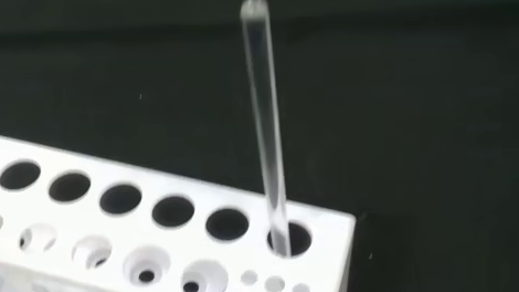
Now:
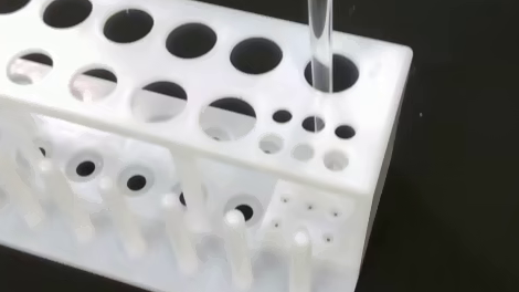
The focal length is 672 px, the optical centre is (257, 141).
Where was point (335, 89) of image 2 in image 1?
[292, 253]
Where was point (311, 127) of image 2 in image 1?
[273, 288]
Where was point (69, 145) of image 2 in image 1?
[64, 291]
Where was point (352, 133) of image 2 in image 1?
out of view
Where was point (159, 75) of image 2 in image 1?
[147, 243]
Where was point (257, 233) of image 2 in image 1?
out of view
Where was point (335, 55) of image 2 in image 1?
[291, 225]
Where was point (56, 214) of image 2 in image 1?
out of view
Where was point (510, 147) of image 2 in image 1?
[447, 285]
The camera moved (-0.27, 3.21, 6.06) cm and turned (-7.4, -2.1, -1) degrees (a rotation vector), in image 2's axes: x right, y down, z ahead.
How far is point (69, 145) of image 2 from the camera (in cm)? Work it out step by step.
In image 1: (64, 291)
Lens distortion: small
With the camera's turn undone = (64, 291) rotated by (7.4, 2.1, 1) degrees = (92, 198)
Disparity in y = 198 - 145 = 53 px
Pixels from centre = 198 - 141 = 57 px
Depth = (focal length × move down - pixels from centre × move ahead) / disparity = (672 × 3.21 - 57 × 6.06) / 53 = (2157.12 - 345.42) / 53 = 1811.7 / 53 = 34.2 cm
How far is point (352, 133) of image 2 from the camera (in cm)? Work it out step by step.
In image 1: out of view, so can't triangulate
Depth ≈ 25.3 cm
